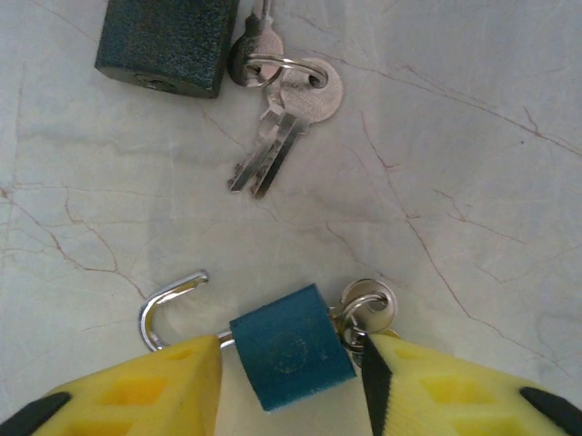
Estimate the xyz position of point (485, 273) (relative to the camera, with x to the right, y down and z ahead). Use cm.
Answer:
(5.2, 1.4, 9.3)

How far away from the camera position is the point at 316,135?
96 mm

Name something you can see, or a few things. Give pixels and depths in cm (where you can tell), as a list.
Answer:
- marble table (473,181): 9.3 cm
- dark padlock (165,45): 8.7 cm
- blue padlock (289,350): 8.7 cm
- key ring (368,302)
- shackle (155,302): 10.0 cm

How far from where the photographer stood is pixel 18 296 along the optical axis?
0.338 ft

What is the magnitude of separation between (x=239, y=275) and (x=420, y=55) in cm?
7.6

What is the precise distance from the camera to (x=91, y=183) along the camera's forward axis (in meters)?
0.10

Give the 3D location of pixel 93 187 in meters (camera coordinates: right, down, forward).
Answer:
(-0.055, -0.009, 0.101)

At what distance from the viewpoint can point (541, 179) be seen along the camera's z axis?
9.2 centimetres

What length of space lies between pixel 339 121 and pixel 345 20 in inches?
1.08

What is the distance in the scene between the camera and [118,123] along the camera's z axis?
100 millimetres

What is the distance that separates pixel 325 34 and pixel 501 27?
46 millimetres

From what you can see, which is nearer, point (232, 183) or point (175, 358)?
point (175, 358)

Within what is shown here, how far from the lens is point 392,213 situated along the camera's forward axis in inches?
3.74

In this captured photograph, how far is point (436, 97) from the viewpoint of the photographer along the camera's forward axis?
9.4 cm

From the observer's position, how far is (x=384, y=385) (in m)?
0.07

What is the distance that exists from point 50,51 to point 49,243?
5.6cm
